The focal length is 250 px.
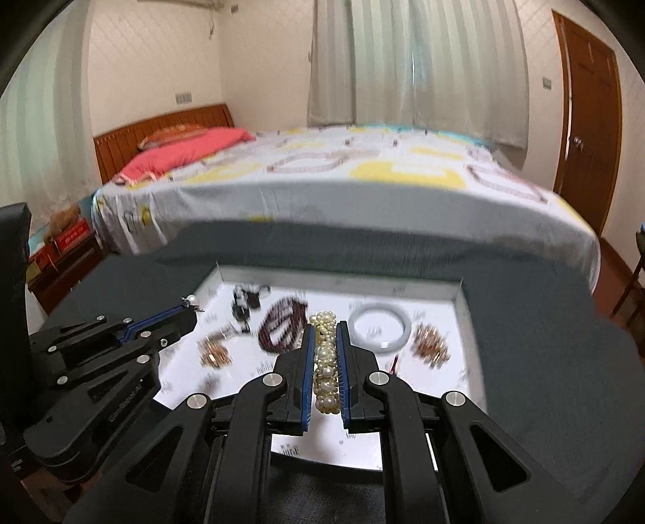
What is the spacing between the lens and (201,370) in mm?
222

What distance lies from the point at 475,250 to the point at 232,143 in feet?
4.860

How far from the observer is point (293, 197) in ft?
1.703

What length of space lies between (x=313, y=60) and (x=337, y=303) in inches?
75.19

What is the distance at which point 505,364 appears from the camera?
0.650ft

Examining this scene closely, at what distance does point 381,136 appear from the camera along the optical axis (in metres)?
1.124

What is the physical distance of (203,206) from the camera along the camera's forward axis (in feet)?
2.017

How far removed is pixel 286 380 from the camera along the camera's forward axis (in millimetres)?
77

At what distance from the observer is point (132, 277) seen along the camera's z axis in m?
0.375

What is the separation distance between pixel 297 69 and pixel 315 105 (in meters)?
0.379

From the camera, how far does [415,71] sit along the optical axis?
1179 mm

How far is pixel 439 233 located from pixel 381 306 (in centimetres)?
24.6

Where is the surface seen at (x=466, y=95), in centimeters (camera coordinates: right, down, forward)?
(93.3, -115.5, 113.3)

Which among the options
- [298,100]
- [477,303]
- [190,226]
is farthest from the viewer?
[298,100]

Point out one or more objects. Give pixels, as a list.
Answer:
- wooden door (585, 121)
- pearl bracelet (325, 363)
- pale jade bangle (379, 329)
- dark red bead string (282, 323)

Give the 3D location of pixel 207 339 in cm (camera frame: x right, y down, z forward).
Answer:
(-13.5, 8.0, 25.2)

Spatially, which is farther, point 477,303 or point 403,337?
point 477,303

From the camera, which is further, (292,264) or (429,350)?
(292,264)
